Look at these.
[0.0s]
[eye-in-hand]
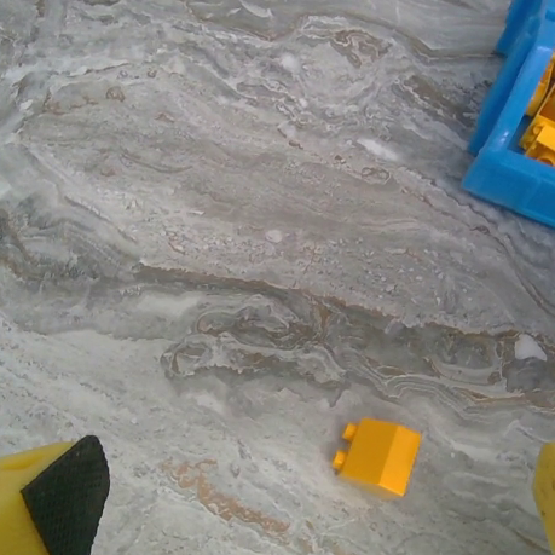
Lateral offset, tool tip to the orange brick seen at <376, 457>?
Right: 3.0 centimeters
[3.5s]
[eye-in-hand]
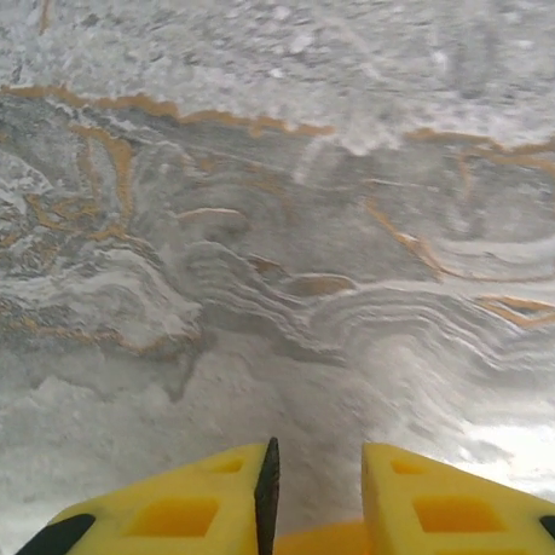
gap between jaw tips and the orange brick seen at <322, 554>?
4.0 centimeters
